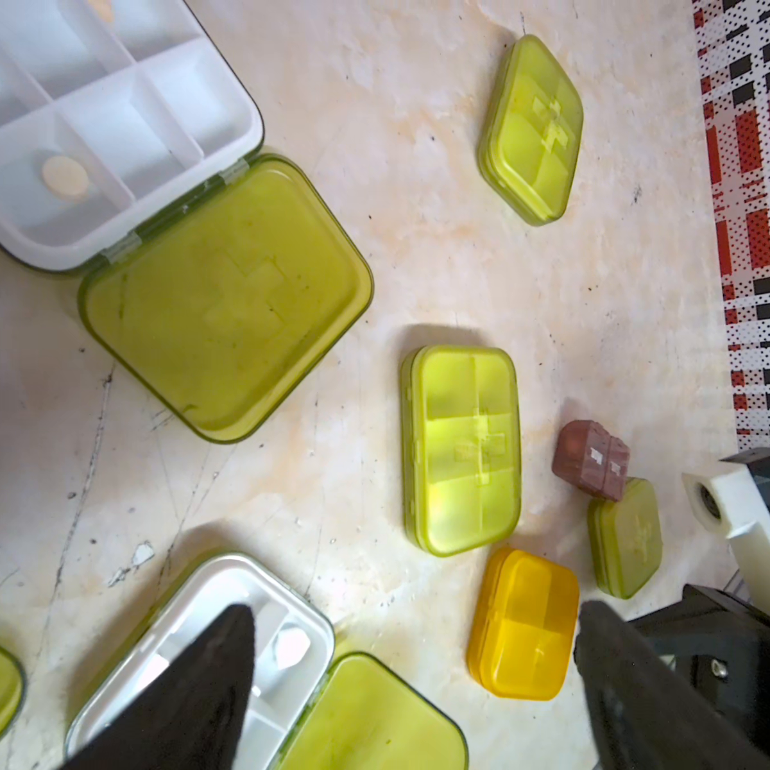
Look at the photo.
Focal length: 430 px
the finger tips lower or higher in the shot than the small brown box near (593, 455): lower
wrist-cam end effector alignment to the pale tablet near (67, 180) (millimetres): left by 103; up by 80
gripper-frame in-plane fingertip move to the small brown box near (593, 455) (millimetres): right by 120; down by 82
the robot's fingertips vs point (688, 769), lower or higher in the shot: higher
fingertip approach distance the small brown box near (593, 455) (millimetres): 171
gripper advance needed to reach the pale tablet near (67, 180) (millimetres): 78
